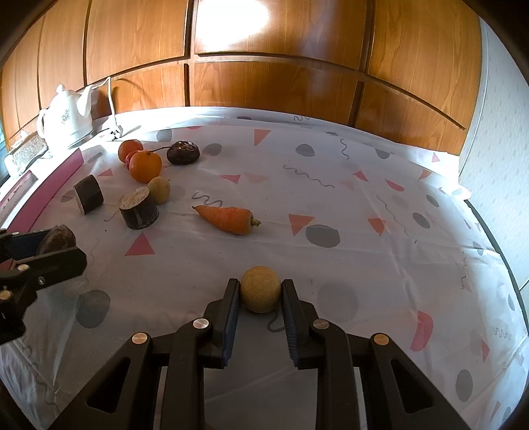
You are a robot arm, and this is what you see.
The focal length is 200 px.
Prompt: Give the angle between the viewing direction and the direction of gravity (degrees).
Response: 51 deg

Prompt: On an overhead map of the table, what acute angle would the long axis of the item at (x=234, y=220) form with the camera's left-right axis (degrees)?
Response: 21 deg

